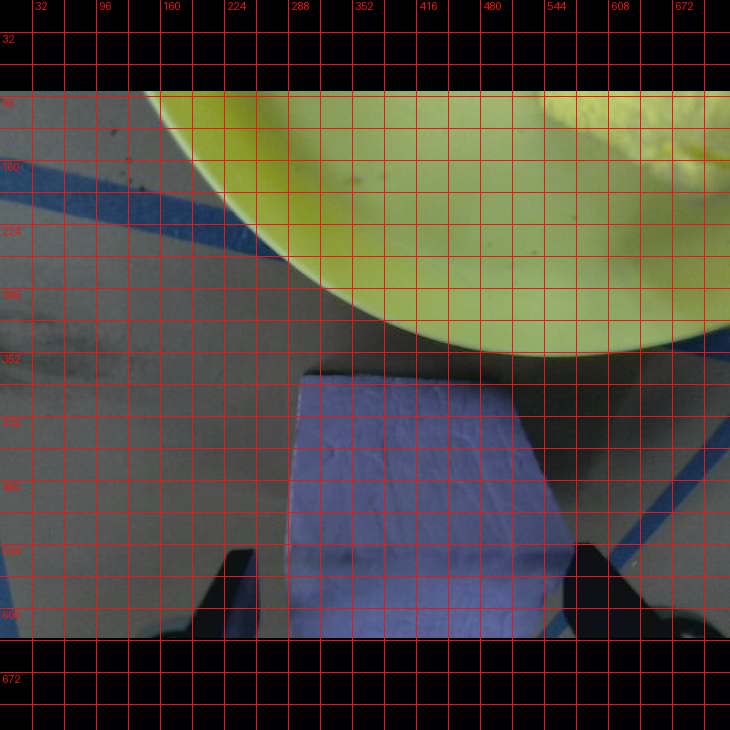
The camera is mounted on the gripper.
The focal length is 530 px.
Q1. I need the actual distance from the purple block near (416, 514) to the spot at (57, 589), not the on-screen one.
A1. 0.177 metres

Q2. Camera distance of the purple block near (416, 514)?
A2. 0.115 metres

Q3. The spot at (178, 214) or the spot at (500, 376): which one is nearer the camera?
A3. the spot at (178, 214)

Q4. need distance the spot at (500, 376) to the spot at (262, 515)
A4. 0.098 metres

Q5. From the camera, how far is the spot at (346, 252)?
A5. 0.116 metres

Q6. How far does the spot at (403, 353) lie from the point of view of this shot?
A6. 0.151 metres

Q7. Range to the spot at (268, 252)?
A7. 0.132 metres

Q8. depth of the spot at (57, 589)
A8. 0.212 metres

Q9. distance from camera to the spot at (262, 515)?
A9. 0.190 metres

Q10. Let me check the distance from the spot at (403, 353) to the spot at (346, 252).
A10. 0.044 metres

